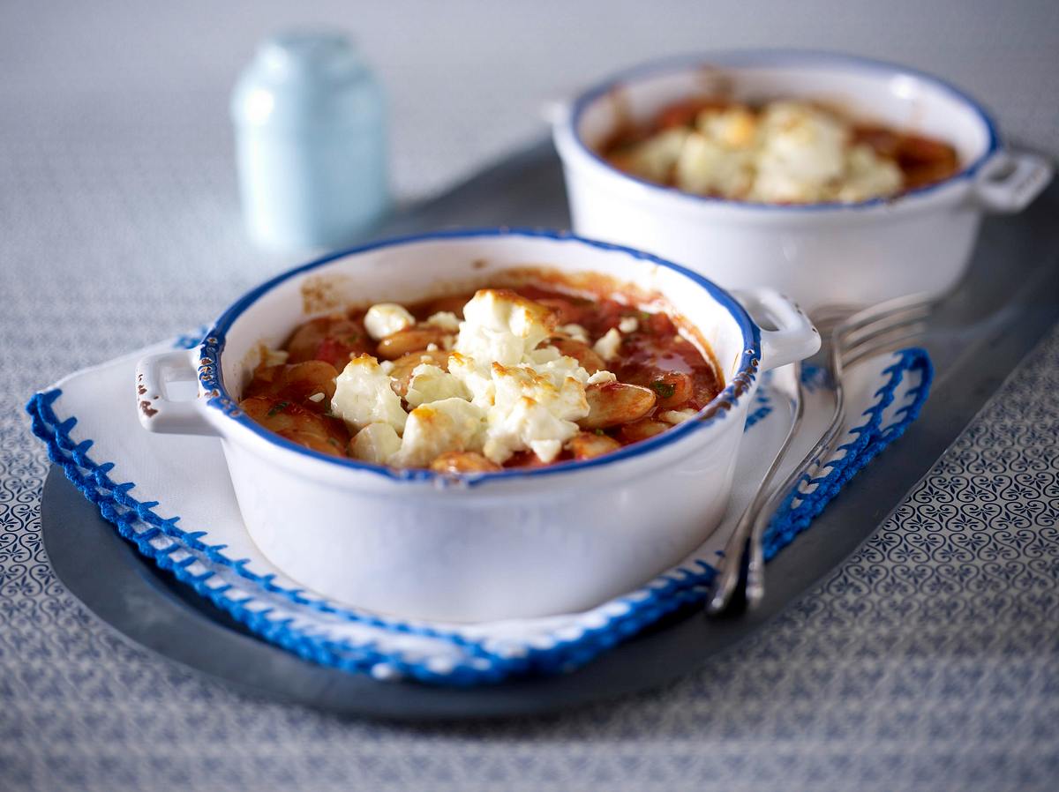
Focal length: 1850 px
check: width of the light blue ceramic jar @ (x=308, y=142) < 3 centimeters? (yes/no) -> No.
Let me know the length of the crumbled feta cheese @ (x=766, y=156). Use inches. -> Around 3.8 inches.
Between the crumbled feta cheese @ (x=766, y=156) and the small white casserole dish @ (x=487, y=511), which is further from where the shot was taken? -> The crumbled feta cheese.
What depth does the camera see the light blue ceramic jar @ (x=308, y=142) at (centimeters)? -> Around 65.3 centimeters.
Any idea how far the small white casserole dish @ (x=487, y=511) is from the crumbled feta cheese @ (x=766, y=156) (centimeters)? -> Around 25.5 centimeters.
